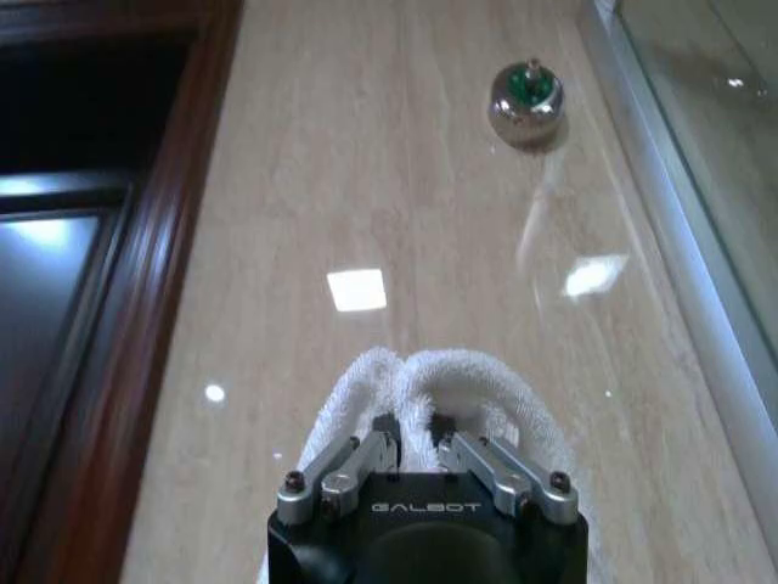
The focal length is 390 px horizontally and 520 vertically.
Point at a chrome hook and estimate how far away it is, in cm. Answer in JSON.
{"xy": [525, 105], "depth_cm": 40.9}
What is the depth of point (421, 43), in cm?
49.6
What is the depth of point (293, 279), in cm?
37.5
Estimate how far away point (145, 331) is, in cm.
33.8
